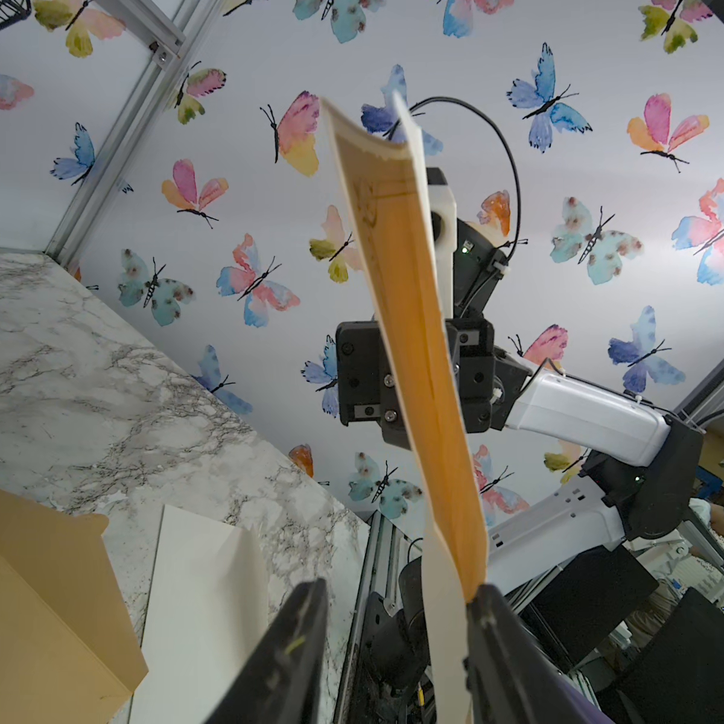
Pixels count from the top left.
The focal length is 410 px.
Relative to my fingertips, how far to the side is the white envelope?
left by 19.8 centimeters
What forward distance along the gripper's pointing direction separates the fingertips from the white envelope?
22.6 centimeters
